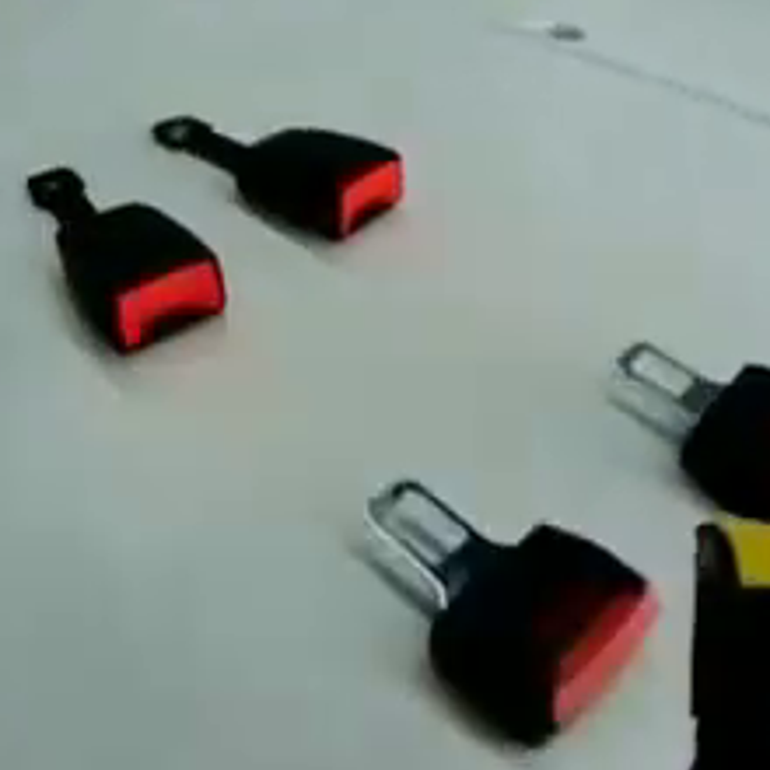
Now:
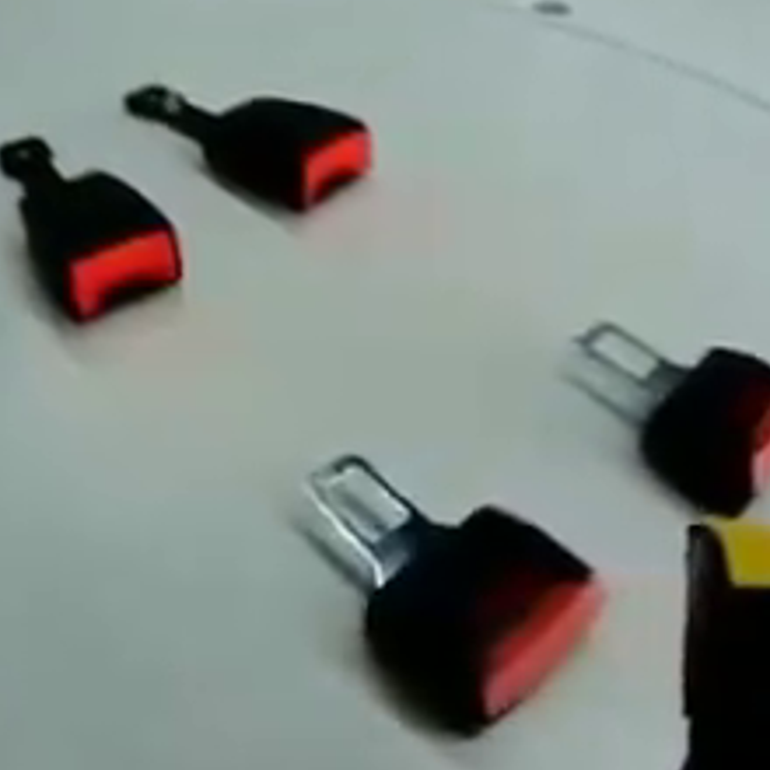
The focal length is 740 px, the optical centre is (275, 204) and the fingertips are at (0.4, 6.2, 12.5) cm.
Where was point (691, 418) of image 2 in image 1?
[727, 433]
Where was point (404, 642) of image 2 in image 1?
[468, 660]
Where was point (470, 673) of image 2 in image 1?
[536, 688]
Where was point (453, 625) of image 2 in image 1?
[517, 642]
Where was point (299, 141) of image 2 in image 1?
[335, 171]
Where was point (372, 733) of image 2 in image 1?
[434, 746]
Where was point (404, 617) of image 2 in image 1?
[467, 636]
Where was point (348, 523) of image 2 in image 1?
[409, 546]
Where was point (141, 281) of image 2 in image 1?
[186, 312]
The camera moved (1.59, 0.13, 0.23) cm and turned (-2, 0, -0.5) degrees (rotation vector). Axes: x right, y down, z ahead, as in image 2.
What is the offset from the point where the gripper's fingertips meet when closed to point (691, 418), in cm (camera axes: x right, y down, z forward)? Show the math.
Same point in image 1: (727, 433)
Lens distortion: too large to triangulate
Depth by eye ≈ 19.7 cm
Right of the camera ≈ 12.9 cm
Down from the camera ≈ 6.6 cm
Offset = (right, down, depth) − fingertips = (12.9, 6.6, 19.7) − (0.4, 6.2, 12.5) = (12.5, 0.4, 7.2) cm
Between the fingers? no
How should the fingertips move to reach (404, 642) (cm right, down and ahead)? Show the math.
Same point in image 1: (468, 660)
Lens distortion: too large to triangulate
Depth by eye ≈ 15.5 cm
Right of the camera ≈ 3.1 cm
Down from the camera ≈ 10.6 cm
Offset = (right, down, depth) − fingertips = (3.1, 10.6, 15.5) − (0.4, 6.2, 12.5) = (2.7, 4.4, 3.0) cm
Between the fingers? no
